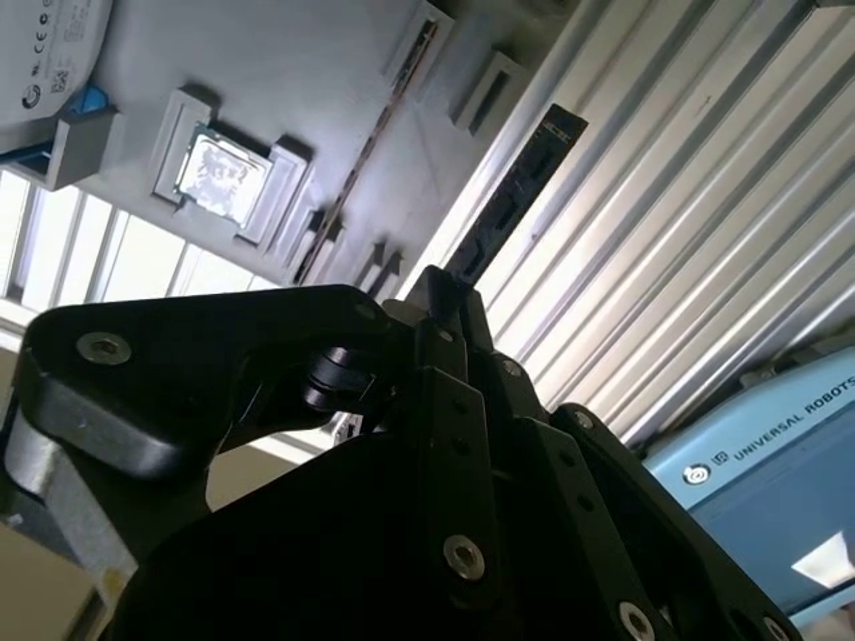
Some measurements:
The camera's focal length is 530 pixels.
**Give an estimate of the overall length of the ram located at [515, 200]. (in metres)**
0.052 metres

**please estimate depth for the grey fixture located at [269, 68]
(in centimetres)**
23.7 centimetres

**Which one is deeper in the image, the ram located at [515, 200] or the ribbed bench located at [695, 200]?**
the ribbed bench

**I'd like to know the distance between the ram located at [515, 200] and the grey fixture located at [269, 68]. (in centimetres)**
15.9 centimetres

